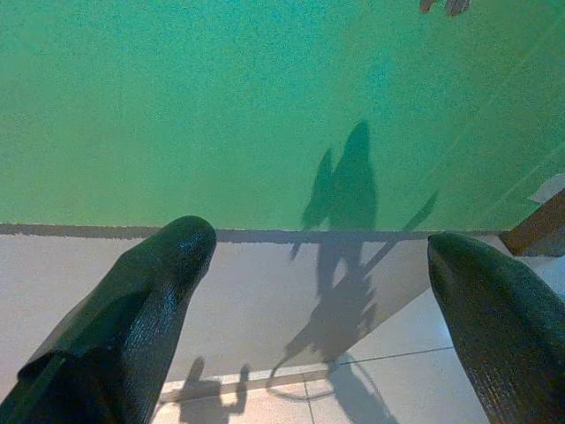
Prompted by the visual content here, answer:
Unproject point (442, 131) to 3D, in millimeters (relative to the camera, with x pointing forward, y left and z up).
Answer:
(244, -108, 55)

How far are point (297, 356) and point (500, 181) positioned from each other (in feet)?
1.68

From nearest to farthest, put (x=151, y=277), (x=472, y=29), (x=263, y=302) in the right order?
1. (x=151, y=277)
2. (x=472, y=29)
3. (x=263, y=302)

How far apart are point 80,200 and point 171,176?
0.06 metres

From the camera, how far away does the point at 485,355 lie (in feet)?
0.25

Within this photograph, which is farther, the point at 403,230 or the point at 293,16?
the point at 403,230

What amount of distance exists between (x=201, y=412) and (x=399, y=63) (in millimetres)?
793

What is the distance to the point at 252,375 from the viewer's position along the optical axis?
28.76 inches

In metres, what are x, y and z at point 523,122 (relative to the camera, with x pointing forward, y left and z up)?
(0.252, -0.168, 0.063)

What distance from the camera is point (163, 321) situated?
0.240 ft

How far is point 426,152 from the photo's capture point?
0.26 meters

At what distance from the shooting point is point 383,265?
16.41 inches

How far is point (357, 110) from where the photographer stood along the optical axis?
21.9 cm

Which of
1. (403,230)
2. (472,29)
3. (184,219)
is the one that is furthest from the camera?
(403,230)

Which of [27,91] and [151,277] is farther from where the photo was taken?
[27,91]

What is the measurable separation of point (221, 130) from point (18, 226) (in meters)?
0.16

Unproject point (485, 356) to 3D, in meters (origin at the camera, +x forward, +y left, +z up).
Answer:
(0.075, -0.042, -0.030)

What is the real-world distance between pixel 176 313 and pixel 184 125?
5.84 inches

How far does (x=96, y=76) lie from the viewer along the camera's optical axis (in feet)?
0.57

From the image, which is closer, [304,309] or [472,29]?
[472,29]

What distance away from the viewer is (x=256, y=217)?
279 mm

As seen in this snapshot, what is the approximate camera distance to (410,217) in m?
0.32

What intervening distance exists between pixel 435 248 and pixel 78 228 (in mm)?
244
